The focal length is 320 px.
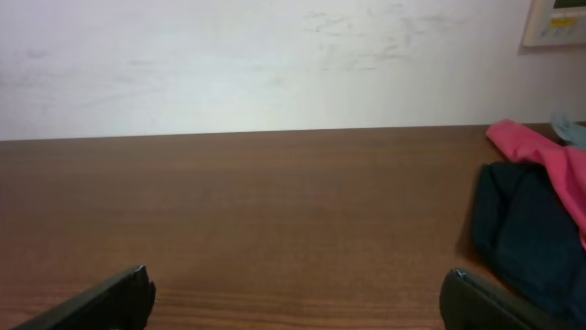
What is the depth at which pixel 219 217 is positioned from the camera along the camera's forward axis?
403 mm

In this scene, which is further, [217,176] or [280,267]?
[217,176]

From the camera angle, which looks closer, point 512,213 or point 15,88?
point 512,213

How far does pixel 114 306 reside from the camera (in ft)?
0.250

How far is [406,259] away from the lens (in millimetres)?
321

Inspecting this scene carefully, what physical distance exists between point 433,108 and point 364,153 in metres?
0.186

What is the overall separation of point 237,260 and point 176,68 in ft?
1.355

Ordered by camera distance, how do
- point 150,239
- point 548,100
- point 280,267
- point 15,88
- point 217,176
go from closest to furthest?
point 280,267 → point 150,239 → point 217,176 → point 548,100 → point 15,88

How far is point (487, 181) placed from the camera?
1.328 feet

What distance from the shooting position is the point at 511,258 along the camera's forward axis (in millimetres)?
270

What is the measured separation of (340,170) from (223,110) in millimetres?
277

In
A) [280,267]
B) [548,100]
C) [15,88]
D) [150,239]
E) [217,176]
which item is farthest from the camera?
[15,88]

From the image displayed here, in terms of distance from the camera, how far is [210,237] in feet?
1.224

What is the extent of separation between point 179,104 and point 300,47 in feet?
0.856

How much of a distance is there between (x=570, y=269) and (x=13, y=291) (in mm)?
529

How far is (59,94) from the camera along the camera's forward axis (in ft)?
2.067

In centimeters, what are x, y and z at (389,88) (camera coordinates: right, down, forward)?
(18.0, -14.2, 58.4)

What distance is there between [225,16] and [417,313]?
1.719 feet

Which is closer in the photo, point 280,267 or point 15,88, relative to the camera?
point 280,267

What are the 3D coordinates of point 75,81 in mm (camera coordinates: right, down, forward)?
(-426, -164, 615)

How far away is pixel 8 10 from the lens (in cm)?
56.2

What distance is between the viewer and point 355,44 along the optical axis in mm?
552

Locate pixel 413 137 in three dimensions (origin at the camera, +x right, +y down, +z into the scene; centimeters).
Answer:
(22.0, -5.0, 57.0)
